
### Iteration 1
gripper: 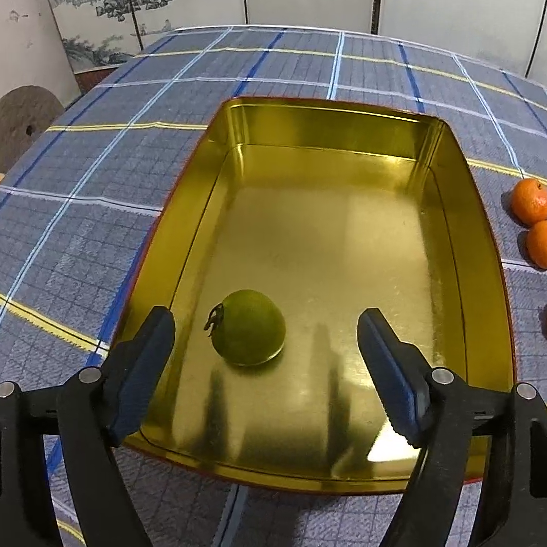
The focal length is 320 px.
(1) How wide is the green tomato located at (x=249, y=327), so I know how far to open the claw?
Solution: about 37 millimetres
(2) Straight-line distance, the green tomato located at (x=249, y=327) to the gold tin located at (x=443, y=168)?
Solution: about 190 millimetres
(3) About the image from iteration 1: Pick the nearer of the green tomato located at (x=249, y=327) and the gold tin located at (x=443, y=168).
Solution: the green tomato

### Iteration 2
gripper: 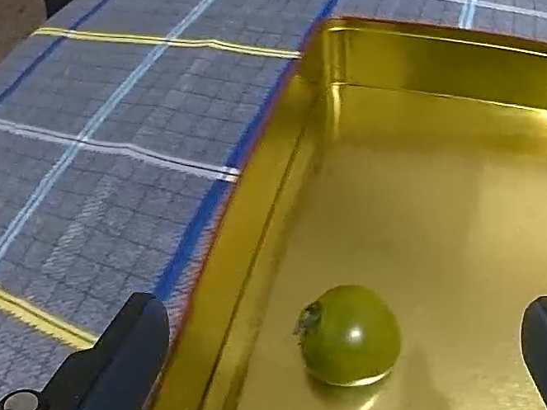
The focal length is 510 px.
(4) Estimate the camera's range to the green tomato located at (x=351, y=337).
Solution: about 164 millimetres

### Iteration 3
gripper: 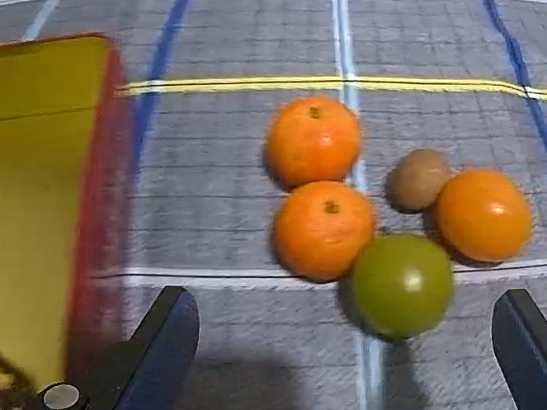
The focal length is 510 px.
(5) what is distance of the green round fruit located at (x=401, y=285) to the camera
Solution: about 161 millimetres

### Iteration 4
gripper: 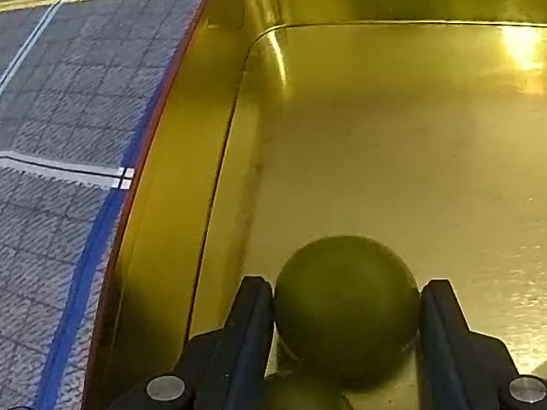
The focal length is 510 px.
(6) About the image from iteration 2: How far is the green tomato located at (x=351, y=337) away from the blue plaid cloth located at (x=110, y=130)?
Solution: about 205 millimetres

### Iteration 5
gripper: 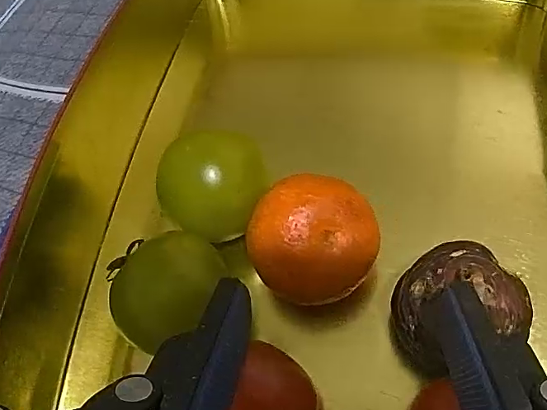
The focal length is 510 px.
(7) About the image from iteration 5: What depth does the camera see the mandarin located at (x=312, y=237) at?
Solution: about 135 millimetres
